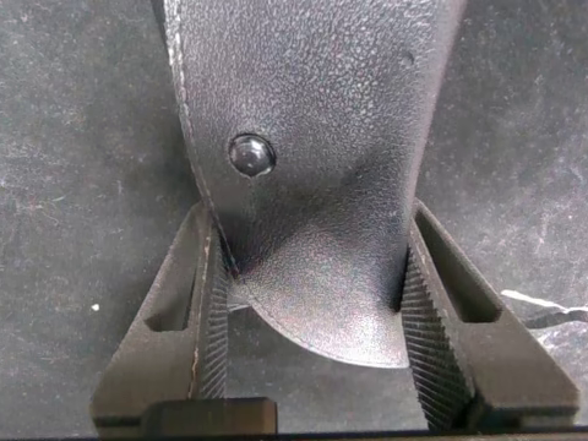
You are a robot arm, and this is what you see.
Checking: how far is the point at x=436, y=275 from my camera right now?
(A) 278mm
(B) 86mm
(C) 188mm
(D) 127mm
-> (B)
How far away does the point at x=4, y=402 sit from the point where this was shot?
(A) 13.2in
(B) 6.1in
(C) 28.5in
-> (B)
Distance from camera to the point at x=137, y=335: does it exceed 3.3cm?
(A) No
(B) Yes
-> (B)
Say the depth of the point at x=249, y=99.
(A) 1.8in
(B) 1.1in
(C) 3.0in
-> (C)
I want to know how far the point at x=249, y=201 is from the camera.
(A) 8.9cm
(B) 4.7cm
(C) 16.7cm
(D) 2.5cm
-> (A)
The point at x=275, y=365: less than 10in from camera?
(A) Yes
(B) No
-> (A)
